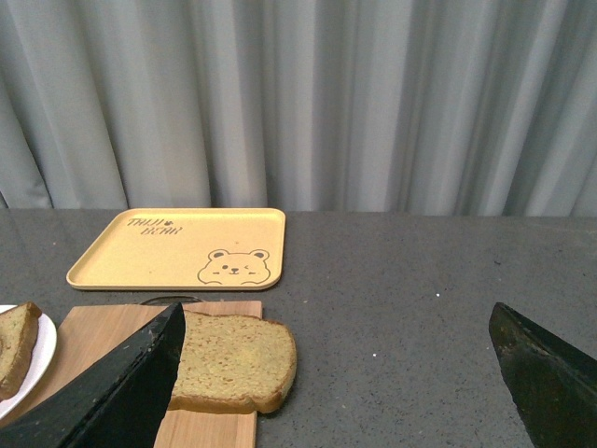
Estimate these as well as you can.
How far away does the board at pixel (102, 331) sit from the point where this was shot? In millimetres, please.
430 millimetres
Where along the depth axis is point (102, 201), counting from the camera? In millimetres, please.
720 millimetres
i need the depth for point (316, 423)
In millimetres, please.
348 millimetres
Straight-line distance, the board at pixel (102, 331) to point (102, 201)? In millimetres, please.
372 millimetres
What's the extra depth of point (566, 252) beyond point (95, 359)? In millimetres, please.
206 millimetres
Where along the depth axis is point (225, 409), counting from the camera? In millimetres, please.
339 millimetres
What's the distance from my viewpoint to point (379, 65)? In millimetres, please.
603 millimetres
